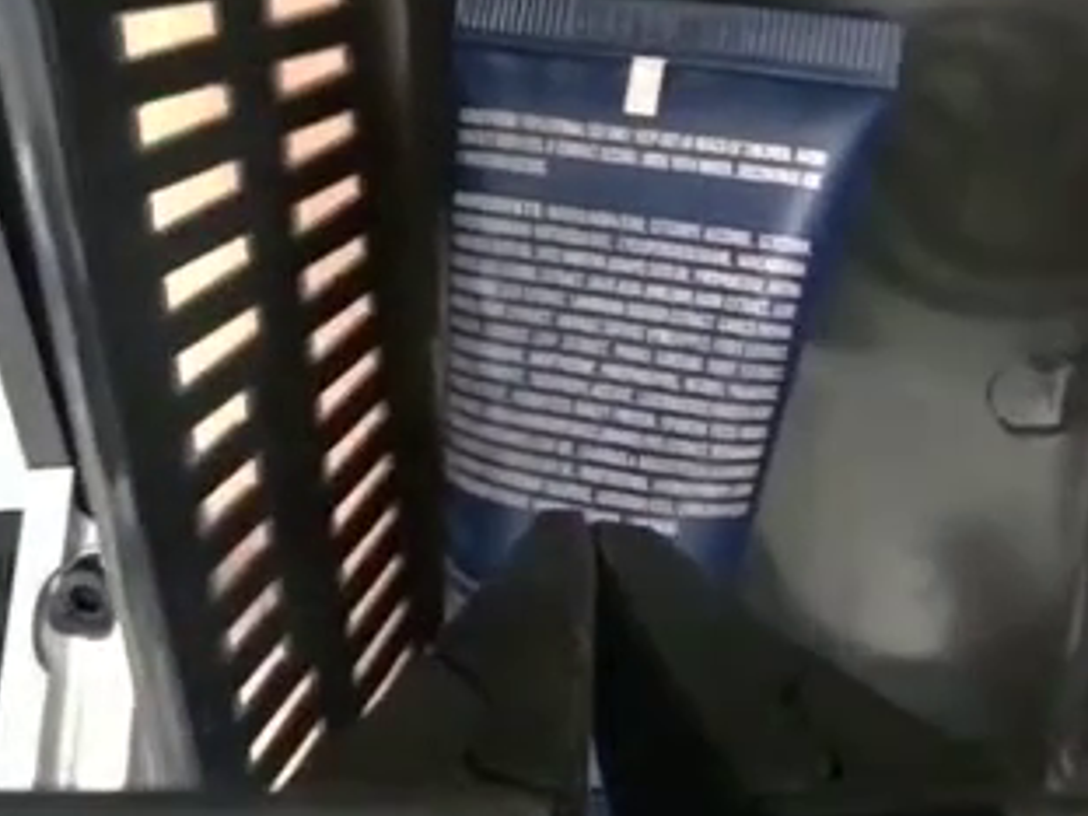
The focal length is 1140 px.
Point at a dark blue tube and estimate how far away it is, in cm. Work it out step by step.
Position in the image: (662, 250)
Endpoints: (442, 287), (809, 301)
Apparent span = √((809 - 442)² + (301 - 287)²) = 367 px
Physical span ≈ 3.8 cm
Distance = focal length × physical span / apparent span = 1140 × 3.8 / 367 = 11.8 cm
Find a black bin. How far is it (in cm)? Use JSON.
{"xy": [1044, 250], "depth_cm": 12.1}
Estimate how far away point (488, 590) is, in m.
0.09
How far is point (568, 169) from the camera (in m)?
0.12
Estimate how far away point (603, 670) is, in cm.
8.9
